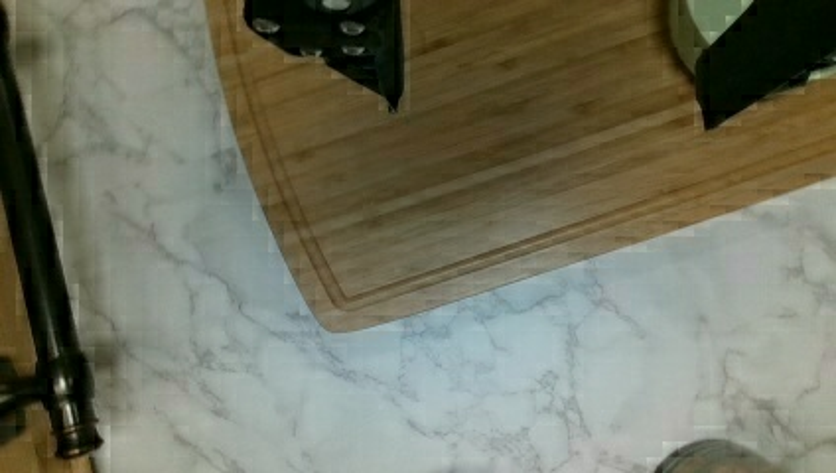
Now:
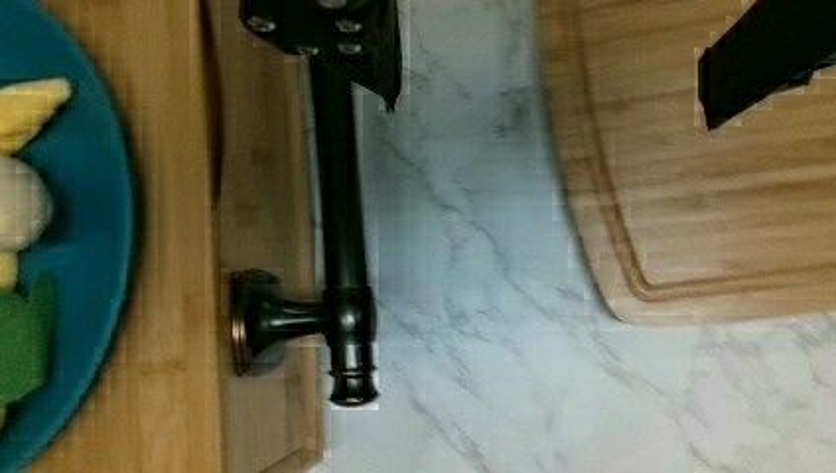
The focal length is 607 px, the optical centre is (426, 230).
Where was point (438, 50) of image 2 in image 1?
[151, 125]
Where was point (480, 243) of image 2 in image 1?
[214, 288]
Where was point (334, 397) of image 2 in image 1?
[58, 452]
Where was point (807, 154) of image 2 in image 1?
[451, 170]
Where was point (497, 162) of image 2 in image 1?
[218, 215]
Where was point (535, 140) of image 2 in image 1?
[246, 191]
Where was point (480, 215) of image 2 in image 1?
[210, 264]
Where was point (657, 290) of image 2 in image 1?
[355, 301]
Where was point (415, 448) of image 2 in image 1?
out of view
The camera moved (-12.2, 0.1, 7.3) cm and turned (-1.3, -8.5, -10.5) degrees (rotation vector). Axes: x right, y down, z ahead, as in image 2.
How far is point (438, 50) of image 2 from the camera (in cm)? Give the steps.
Match in image 1: (151, 125)
Lens distortion: small
With the camera's turn undone = (151, 125) rotated by (1.3, 8.5, 10.5) degrees = (275, 78)
Parallax in x = 275 - 438 = -163 px
Pixels from centre = 275 - 426 = -151 px
Depth = (focal length · move right - pixels from centre · move ahead) / parallax = (607 · (-12.2) - (-151) · 7.3) / (-163) = (-7405.4 - (-1102.3)) / (-163) = -6303.1 / (-163) = 38.7 cm
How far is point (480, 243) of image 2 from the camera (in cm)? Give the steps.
Match in image 1: (214, 288)
Lens distortion: small
With the camera's turn undone = (214, 288) rotated by (1.3, 8.5, 10.5) degrees = (305, 242)
Parallax in x = 305 - 480 = -175 px
Pixels from centre = 305 - 426 = -121 px
Depth = (focal length · move right - pixels from centre · move ahead) / parallax = (607 · (-12.2) - (-121) · 7.3) / (-175) = (-7405.4 - (-883.3)) / (-175) = -6522.1 / (-175) = 37.3 cm
